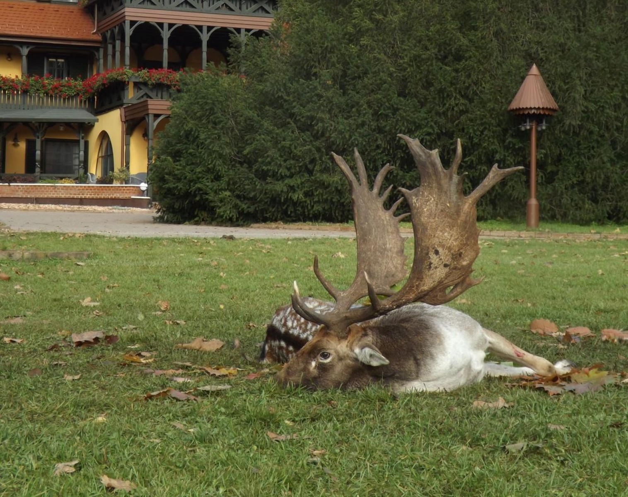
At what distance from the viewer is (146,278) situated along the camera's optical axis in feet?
32.1

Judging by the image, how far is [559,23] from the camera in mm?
21188

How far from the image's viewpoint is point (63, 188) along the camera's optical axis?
3180 centimetres

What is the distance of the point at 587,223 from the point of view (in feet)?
70.7

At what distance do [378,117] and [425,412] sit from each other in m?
17.5

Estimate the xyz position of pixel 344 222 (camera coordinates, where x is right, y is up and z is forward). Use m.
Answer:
(0.78, 0.68, 21.28)

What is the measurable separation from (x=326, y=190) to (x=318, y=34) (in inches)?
159

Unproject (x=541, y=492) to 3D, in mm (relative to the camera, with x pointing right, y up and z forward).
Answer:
(842, -903, 3023)

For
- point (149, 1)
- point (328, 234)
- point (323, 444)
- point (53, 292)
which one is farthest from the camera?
point (149, 1)

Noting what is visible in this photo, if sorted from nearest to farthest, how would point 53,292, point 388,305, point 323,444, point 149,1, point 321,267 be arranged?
point 323,444
point 388,305
point 53,292
point 321,267
point 149,1

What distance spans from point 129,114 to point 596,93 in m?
19.3

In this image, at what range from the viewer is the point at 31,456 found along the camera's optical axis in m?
3.36

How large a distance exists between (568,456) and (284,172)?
17134mm

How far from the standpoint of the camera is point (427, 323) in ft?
15.6

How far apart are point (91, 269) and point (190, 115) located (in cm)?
1131

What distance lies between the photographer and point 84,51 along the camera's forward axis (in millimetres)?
38406

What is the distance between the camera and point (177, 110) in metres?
21.0

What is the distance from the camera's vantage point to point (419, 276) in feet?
15.7

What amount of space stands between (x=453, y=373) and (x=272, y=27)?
19458 millimetres

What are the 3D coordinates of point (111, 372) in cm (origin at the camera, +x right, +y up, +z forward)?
(-125, -77, 505)

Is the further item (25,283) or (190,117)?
(190,117)

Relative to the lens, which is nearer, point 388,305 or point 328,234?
point 388,305

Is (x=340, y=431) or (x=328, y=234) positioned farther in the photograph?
(x=328, y=234)
